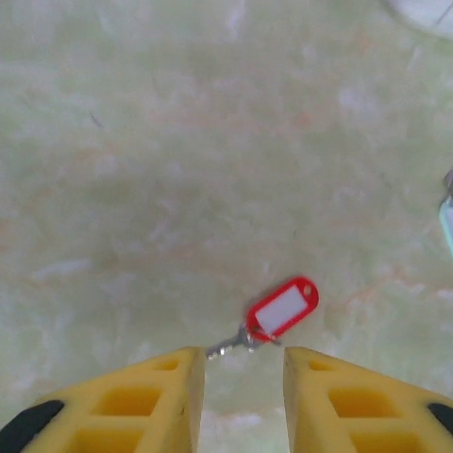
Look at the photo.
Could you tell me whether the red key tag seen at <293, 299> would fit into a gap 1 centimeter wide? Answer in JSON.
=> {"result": false}
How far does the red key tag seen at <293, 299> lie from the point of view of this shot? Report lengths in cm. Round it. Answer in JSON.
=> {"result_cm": 22}
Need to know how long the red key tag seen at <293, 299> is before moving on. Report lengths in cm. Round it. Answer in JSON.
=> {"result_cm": 5}
